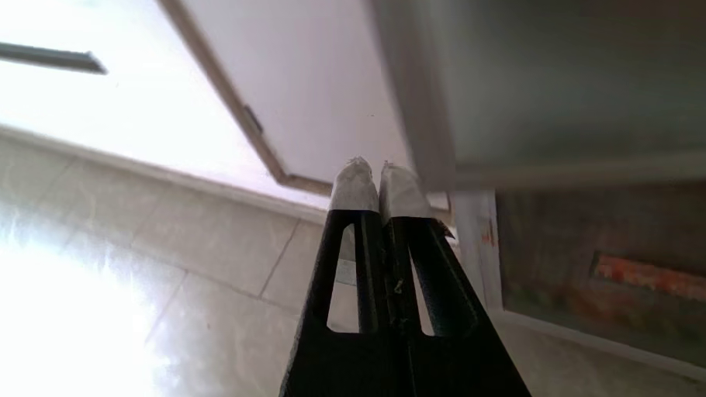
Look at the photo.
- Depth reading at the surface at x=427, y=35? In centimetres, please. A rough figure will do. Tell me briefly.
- 28 cm.
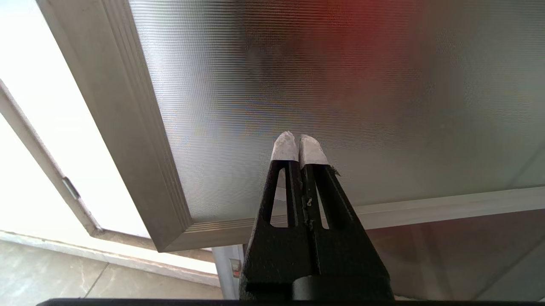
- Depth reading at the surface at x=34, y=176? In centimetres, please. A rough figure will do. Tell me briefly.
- 90 cm.
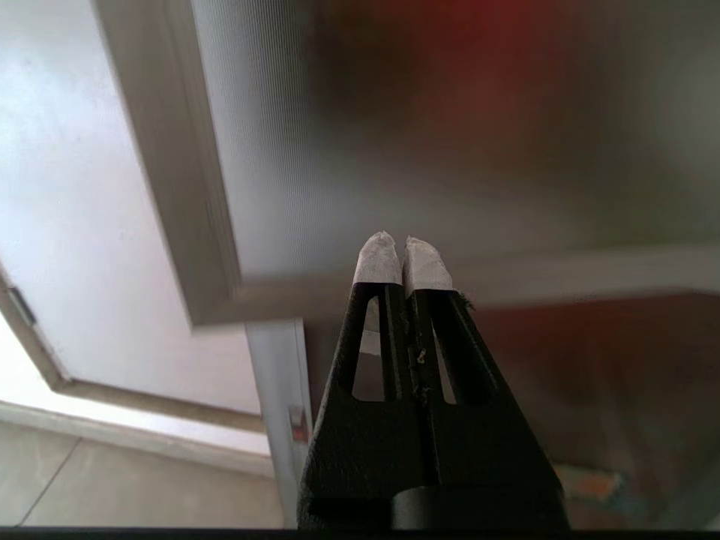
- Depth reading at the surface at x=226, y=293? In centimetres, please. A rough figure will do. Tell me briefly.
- 27 cm.
